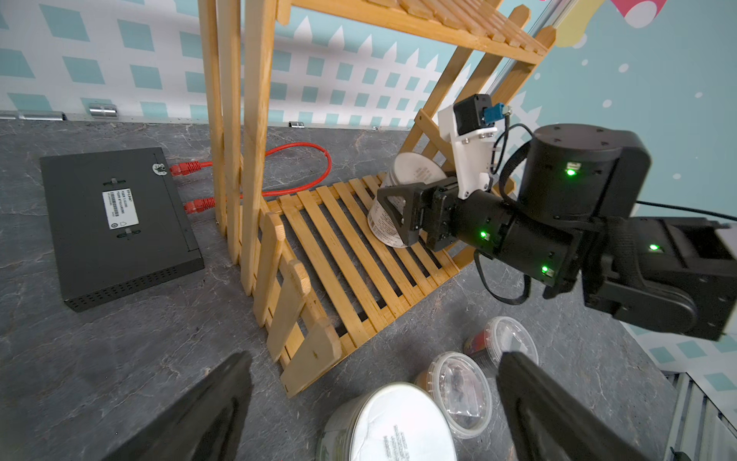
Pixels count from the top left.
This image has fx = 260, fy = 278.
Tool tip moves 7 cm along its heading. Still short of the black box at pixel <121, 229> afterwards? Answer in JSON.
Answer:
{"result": true}
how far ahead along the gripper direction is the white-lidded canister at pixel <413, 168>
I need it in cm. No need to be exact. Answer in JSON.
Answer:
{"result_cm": 27}
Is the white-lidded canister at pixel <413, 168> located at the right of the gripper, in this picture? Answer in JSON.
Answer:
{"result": true}
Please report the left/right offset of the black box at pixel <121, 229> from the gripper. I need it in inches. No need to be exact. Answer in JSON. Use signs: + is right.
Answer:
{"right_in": -10}
